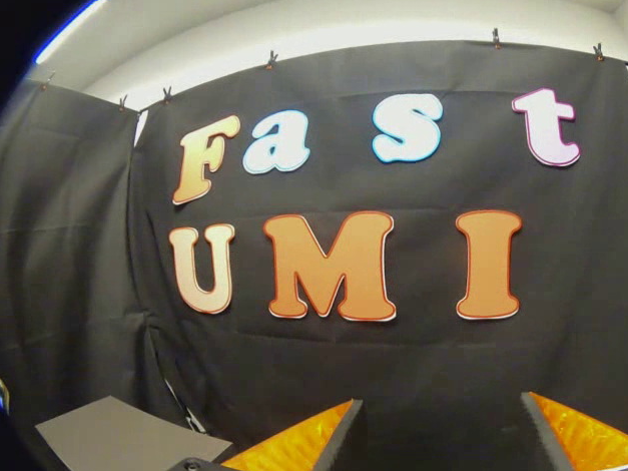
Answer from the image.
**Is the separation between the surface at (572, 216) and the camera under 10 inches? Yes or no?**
no

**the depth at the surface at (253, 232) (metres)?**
~1.030 metres

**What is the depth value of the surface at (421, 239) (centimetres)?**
~82.5 centimetres

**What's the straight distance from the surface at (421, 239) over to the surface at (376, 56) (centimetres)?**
~75.2 centimetres

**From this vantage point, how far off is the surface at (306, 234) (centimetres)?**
~95.3 centimetres

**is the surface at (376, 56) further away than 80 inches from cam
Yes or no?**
no

